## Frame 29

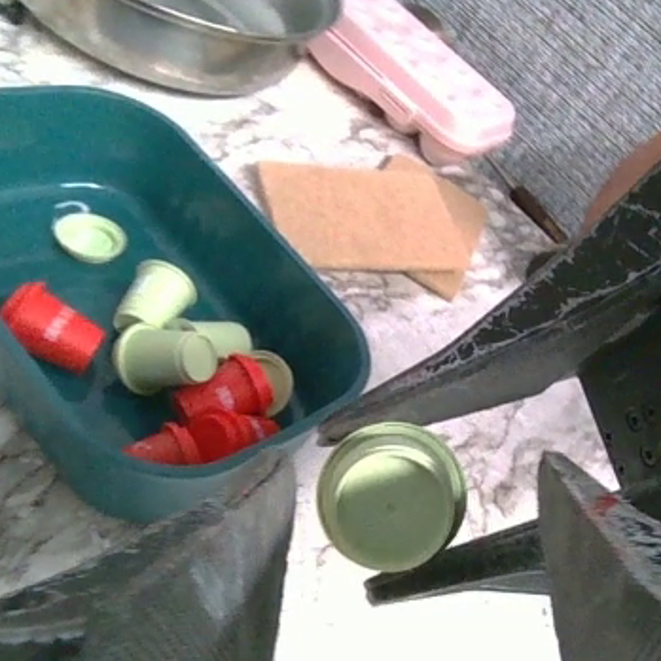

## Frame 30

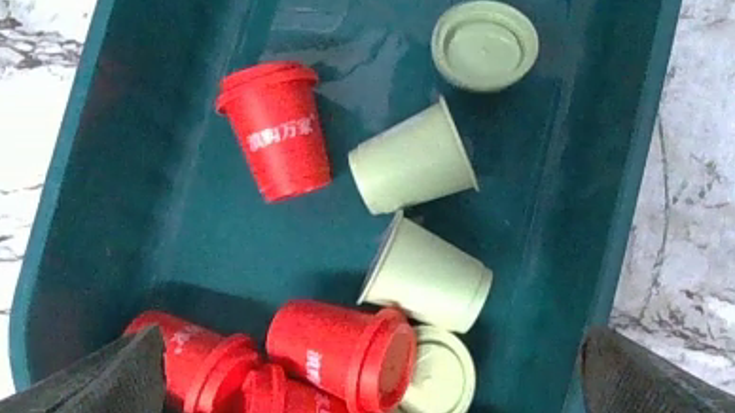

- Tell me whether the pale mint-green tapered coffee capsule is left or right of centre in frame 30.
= right
